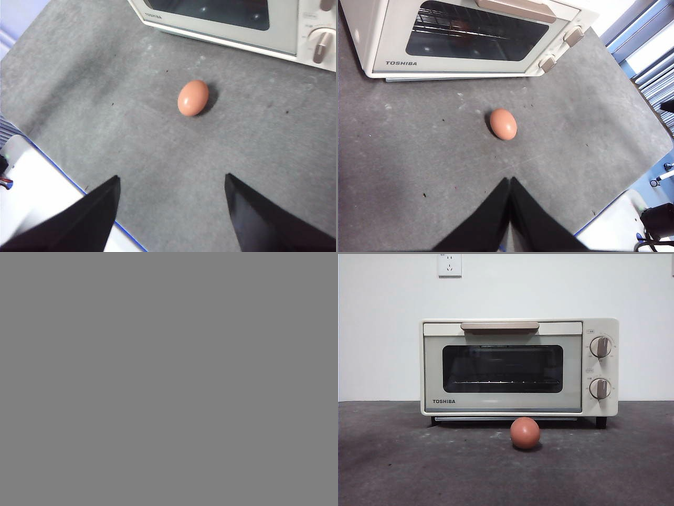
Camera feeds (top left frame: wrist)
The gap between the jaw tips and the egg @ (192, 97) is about 23.1 cm.
